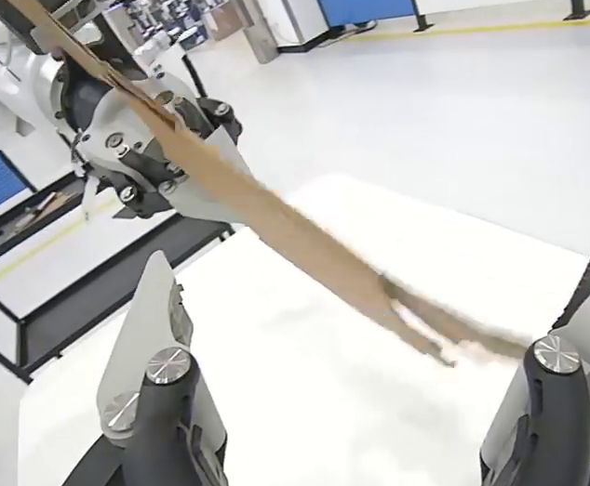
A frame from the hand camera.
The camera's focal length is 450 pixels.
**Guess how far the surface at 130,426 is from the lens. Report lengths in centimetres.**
Approximately 8.7 cm.

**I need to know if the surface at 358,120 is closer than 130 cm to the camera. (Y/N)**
N.

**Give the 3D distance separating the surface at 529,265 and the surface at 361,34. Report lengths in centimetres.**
Approximately 432.0 cm.

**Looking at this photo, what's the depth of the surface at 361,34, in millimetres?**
Approximately 4242 mm.

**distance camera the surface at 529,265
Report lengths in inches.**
Approximately 16.8 in.

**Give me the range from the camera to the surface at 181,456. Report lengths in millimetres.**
Approximately 75 mm.

